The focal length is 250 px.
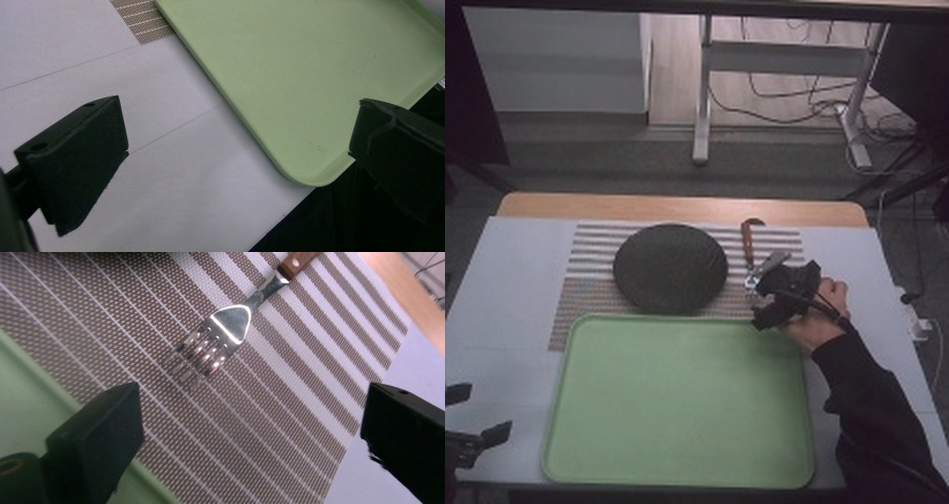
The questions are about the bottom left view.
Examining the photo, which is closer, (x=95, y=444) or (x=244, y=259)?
(x=95, y=444)

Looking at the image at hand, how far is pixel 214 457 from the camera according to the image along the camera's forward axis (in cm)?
12.5

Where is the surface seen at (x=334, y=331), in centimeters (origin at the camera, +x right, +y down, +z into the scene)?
(8.1, -3.4, 18.0)

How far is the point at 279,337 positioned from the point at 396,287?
17.5 cm

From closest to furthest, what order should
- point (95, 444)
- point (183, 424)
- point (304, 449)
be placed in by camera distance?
point (95, 444), point (183, 424), point (304, 449)

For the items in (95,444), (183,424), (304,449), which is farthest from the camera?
(304,449)

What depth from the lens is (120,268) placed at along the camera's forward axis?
0.127 meters

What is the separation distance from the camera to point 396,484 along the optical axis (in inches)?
6.67

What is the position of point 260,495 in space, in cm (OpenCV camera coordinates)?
(2.0, 6.1, 13.0)

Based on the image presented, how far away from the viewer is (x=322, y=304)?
0.180m

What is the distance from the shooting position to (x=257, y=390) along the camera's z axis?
14.3 cm

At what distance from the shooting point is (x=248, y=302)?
0.503 feet

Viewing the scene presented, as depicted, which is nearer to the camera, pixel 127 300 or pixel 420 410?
pixel 420 410

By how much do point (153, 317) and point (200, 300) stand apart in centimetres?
2.9

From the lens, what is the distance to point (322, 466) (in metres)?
0.149

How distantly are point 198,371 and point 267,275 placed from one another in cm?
8.5

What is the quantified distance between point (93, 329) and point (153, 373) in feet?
0.110

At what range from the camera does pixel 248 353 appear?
0.480ft

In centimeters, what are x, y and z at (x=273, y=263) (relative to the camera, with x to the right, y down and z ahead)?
(3.5, -7.9, 17.1)

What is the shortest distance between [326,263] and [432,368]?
134mm

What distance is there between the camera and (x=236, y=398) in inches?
5.39

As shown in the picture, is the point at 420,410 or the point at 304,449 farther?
the point at 304,449

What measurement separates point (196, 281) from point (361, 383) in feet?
0.440
